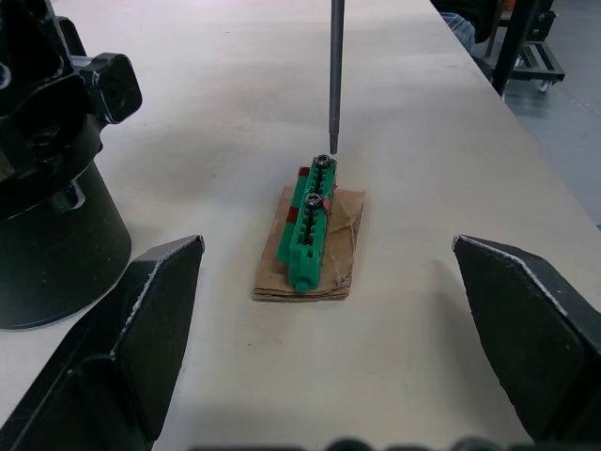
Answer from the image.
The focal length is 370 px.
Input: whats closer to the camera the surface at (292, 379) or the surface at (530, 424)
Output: the surface at (530, 424)
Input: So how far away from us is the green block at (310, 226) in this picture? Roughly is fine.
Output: 109 mm
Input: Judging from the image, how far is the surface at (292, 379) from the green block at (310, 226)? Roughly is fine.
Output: 42 mm
